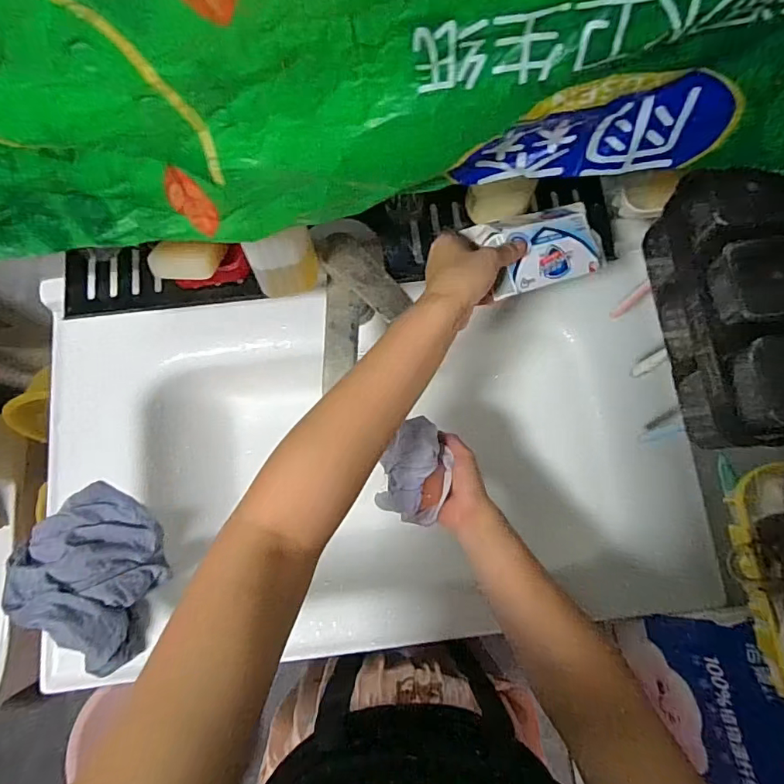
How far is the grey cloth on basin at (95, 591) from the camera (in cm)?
60.0
